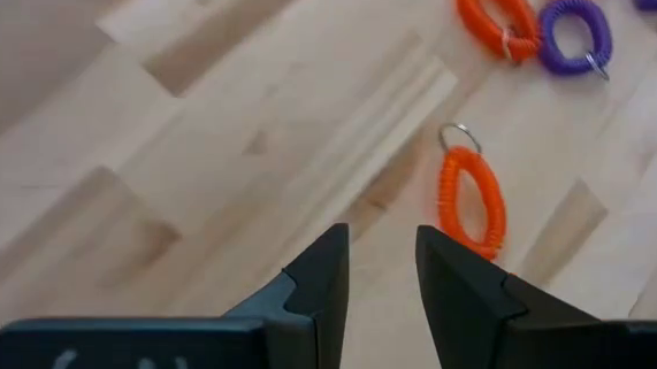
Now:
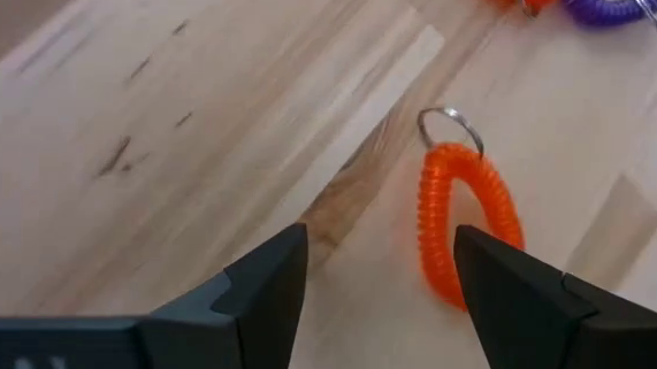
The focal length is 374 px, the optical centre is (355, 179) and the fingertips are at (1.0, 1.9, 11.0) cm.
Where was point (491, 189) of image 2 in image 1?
[486, 179]
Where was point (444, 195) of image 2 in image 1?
[455, 181]
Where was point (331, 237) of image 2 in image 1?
[381, 204]
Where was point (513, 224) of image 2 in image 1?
[500, 203]
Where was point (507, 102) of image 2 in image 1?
[499, 122]
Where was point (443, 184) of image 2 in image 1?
[455, 173]
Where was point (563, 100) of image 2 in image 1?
[537, 123]
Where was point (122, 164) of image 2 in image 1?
[260, 147]
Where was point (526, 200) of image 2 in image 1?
[510, 188]
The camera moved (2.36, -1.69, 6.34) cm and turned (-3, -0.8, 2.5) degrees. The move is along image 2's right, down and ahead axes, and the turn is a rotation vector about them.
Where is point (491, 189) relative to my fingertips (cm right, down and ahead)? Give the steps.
Same point in image 1: (486, 179)
Lens distortion: small
With the camera's turn undone = (486, 179) rotated by (3, 0.8, -2.5) degrees = (492, 153)
Parallax in y = 153 − 189 = -36 px
Pixels from centre = 153 − 179 = -26 px
Depth = (focal length × move down − pixels from centre × move ahead) ÷ parallax = (374 × (-1.69) − (-26) × 6.34) ÷ (-36) = (-632.06 − (-164.84)) ÷ (-36) = -467.22 ÷ (-36) = 13.0 cm
Right of the camera = (x − centre x) × depth ÷ focal length = (491 − 355) × 13.0 ÷ 374 = 4.7 cm
Down from the camera = (y − centre y) × depth ÷ focal length = (189 − 179) × 13.0 ÷ 374 = 0.3 cm
Offset = (right, down, depth) − fingertips = (4.7, 0.3, 13.0) − (1.0, 1.9, 11.0) = (3.7, -1.6, 2.0) cm
Would the fingertips close on that exact spot? no
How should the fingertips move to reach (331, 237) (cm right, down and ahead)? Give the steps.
Same point in image 1: (381, 204)
Lens distortion: small
With the camera's turn undone = (381, 204) rotated by (3, 0.8, -2.5) degrees = (387, 183)
Parallax in x = 387 − 331 = 56 px
Pixels from centre = 387 − 355 = 32 px
Depth = (focal length × move right − pixels from centre × move ahead) ÷ parallax = (374 × 2.36 − 32 × 6.34) ÷ 56 = (882.64 − 202.88) ÷ 56 = 679.76 ÷ 56 = 12.1 cm
Right of the camera = (x − centre x) × depth ÷ focal length = (331 − 355) × 12.1 ÷ 374 = -0.8 cm
Down from the camera = (y − centre y) × depth ÷ focal length = (237 − 179) × 12.1 ÷ 374 = 1.9 cm
Offset = (right, down, depth) − fingertips = (-0.8, 1.9, 12.1) − (1.0, 1.9, 11.0) = (-1.8, 0.0, 1.1) cm
Would the fingertips close on that exact spot? maybe
